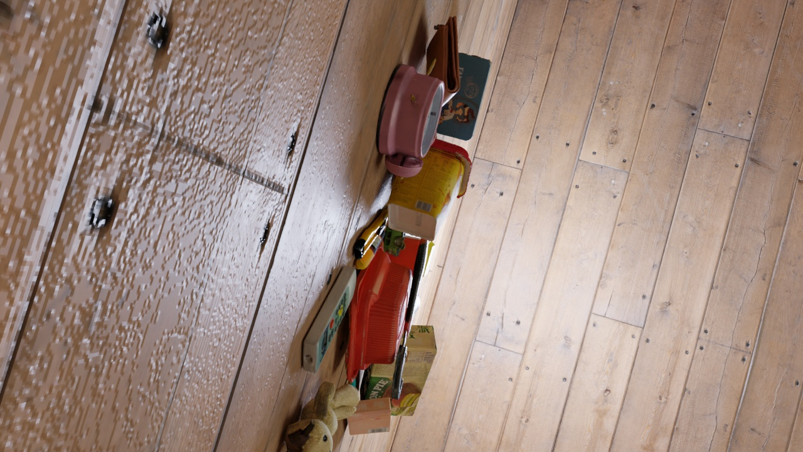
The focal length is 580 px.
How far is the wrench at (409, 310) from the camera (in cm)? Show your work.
Edges: (423, 239), (394, 400)
True size across the line of sight ≈ 24.9 cm
Size in pixels = √((423 − 394)² + (400 − 239)²) = 164 px
Distance from the camera = focal length × true size / size in pixels = 580 × 24.9 / 164 = 88.1 cm
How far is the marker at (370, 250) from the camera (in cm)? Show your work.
Edges: (382, 236), (356, 269)
True size across the line of sight ≈ 6.0 cm
Size in pixels = √((382 − 356)² + (269 − 236)²) = 42 px
Distance from the camera = focal length × true size / size in pixels = 580 × 6.0 / 42 = 82.9 cm
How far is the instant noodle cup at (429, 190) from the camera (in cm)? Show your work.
Edges: (443, 141), (413, 236)
True size across the line of sight ≈ 15.0 cm
Size in pixels = √((443 − 413)² + (236 − 141)²) = 100 px
Distance from the camera = focal length × true size / size in pixels = 580 × 15.0 / 100 = 87.0 cm
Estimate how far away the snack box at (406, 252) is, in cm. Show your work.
Edges: (393, 256), (427, 273)
True size across the line of sight ≈ 7.0 cm
Size in pixels = √((427 − 393)² + (273 − 256)²) = 38 px
Distance from the camera = focal length × true size / size in pixels = 580 × 7.0 / 38 = 106.8 cm
